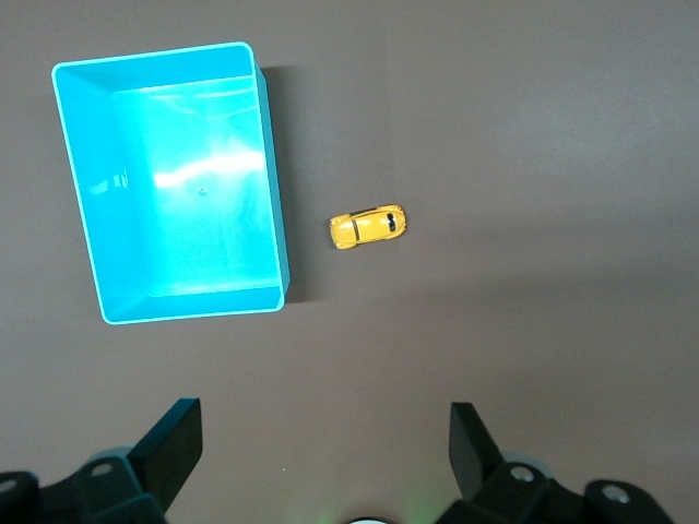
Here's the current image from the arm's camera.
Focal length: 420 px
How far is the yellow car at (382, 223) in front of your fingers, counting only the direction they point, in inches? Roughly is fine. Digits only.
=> 17
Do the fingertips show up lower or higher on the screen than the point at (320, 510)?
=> higher
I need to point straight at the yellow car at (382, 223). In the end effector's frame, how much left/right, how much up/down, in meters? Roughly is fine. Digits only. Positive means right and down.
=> 0.05, -0.08
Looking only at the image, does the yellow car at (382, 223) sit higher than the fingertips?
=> yes
